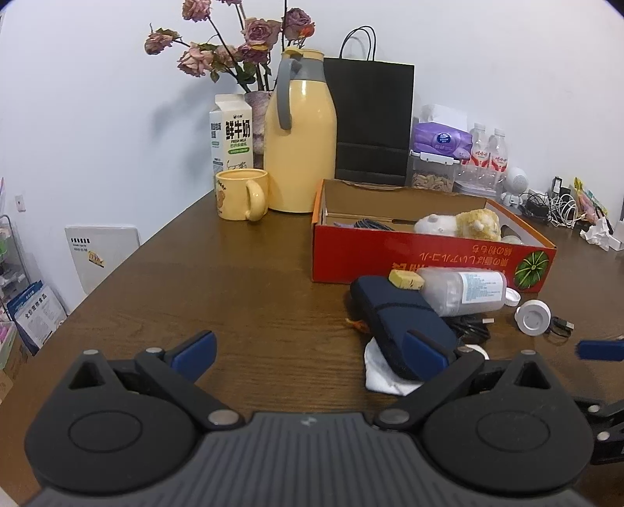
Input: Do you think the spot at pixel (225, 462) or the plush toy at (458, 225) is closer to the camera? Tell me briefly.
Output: Closer: the spot at pixel (225, 462)
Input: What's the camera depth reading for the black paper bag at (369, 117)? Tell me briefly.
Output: Estimated at 581 mm.
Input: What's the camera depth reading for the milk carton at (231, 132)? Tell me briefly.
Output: Around 548 mm.
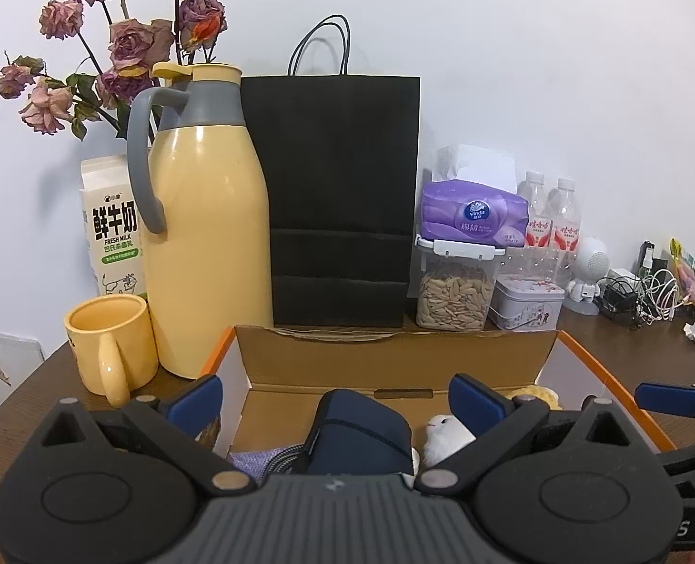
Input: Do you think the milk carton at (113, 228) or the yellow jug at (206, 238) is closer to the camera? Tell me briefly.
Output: Closer: the yellow jug
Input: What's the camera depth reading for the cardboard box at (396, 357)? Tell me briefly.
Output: Estimated at 322 mm.
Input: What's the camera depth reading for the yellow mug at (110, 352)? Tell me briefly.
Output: Around 256 mm.
